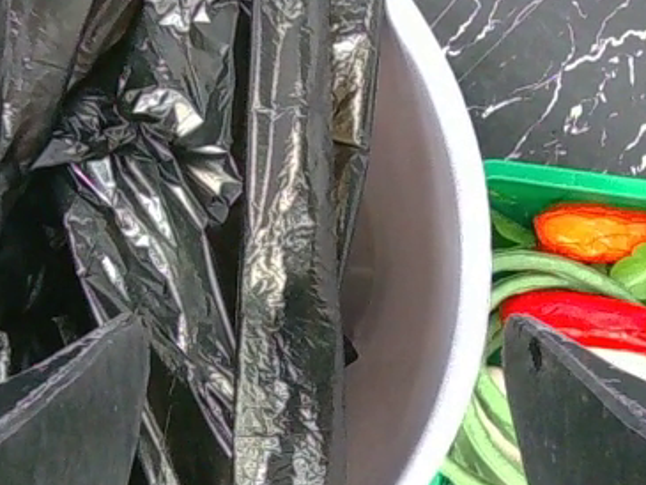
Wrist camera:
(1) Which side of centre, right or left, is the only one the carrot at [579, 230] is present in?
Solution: right
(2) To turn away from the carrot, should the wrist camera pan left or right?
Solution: left
